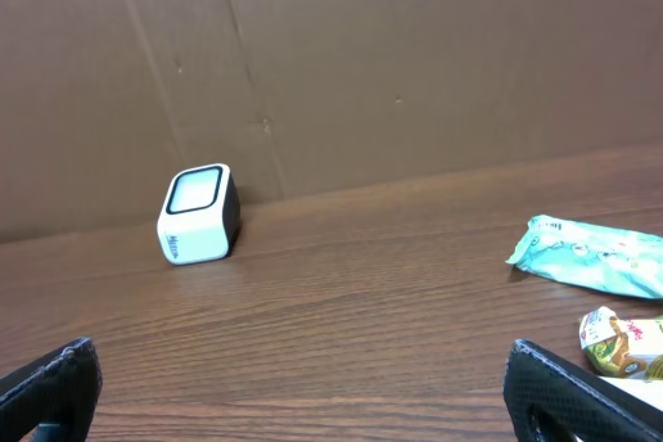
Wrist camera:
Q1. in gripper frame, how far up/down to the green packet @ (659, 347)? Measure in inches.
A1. The up/down offset of the green packet @ (659, 347) from the tool axis, in gripper coordinates, is 3.9 inches down.

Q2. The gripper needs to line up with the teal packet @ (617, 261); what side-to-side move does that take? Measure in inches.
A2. The lateral move that lines the hand up with the teal packet @ (617, 261) is 9.6 inches to the right.

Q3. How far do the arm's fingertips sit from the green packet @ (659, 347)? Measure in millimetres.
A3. From the fingertips, the distance to the green packet @ (659, 347) comes to 253 millimetres.

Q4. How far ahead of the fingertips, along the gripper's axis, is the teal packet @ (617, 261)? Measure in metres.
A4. The fingertips would come level with the teal packet @ (617, 261) after a forward move of 0.203 metres.

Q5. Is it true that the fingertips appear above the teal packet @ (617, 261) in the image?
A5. No.

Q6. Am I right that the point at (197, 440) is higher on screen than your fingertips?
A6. No.

